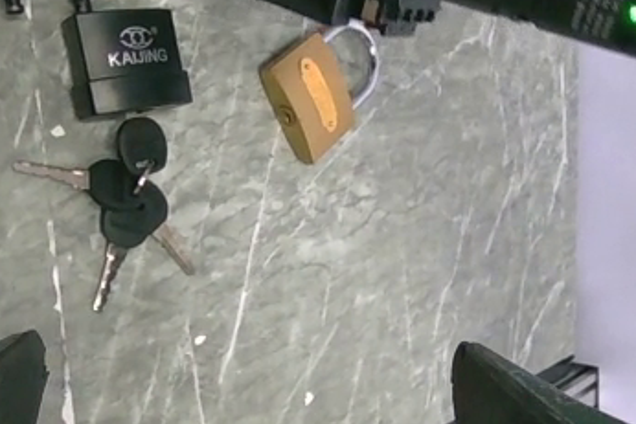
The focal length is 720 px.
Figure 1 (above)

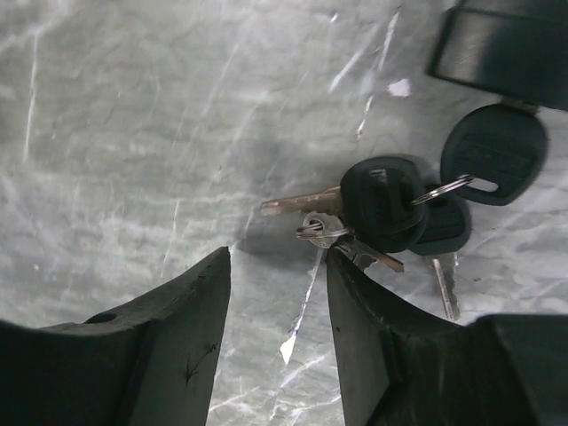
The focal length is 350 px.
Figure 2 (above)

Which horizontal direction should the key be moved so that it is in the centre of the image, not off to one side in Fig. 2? left
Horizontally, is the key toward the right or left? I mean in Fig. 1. left
